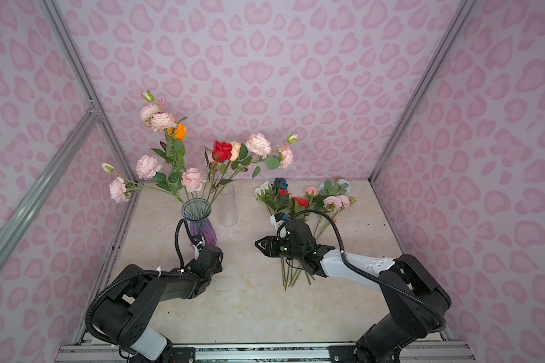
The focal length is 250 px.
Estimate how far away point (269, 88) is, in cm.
93.7
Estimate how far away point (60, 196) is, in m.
0.799
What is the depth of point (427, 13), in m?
0.759
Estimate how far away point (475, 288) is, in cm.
75.2
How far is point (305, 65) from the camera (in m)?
0.879
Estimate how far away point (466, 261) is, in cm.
77.6
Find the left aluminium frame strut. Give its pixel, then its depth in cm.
(88, 80), 87.5 cm
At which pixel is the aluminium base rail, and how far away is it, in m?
(416, 359), 0.756 m
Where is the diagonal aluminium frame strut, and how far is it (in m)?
(90, 121), 0.885 m
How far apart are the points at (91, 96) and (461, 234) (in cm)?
133.7
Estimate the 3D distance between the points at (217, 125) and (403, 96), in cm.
72.6
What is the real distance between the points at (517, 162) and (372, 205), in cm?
54.1
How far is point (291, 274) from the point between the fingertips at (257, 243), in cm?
17.4
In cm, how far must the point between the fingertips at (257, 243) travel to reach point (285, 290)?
19.2
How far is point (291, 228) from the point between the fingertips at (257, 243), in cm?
21.0
